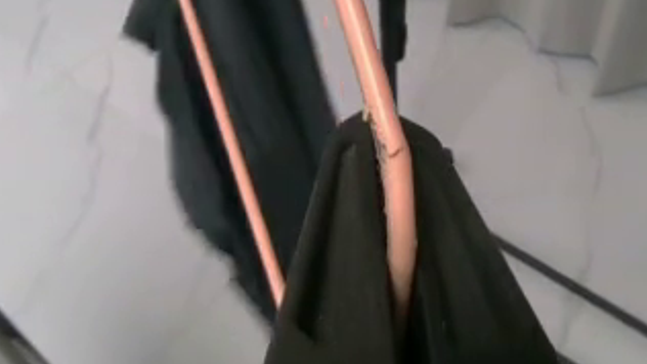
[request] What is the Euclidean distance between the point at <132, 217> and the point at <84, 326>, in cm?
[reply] around 24.5 cm
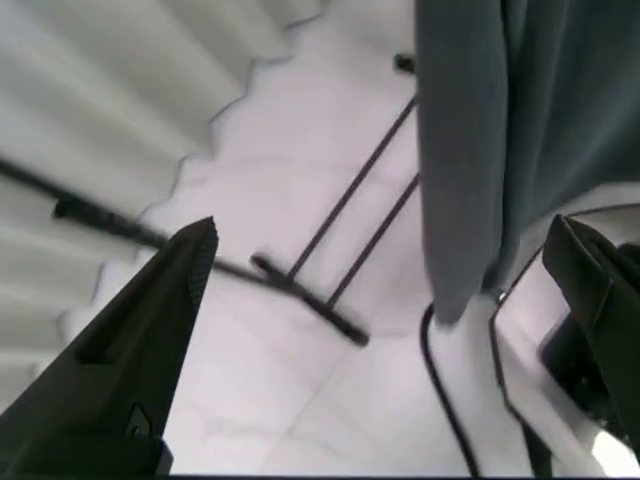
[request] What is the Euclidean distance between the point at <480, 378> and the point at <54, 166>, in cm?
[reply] around 115.9 cm
